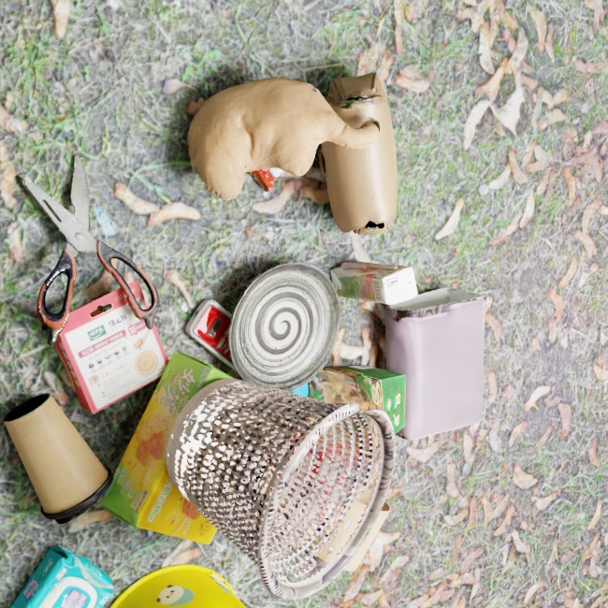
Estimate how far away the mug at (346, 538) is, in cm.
122.4
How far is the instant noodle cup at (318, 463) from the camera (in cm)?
110.7
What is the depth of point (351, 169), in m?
1.05
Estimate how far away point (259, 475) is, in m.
1.16
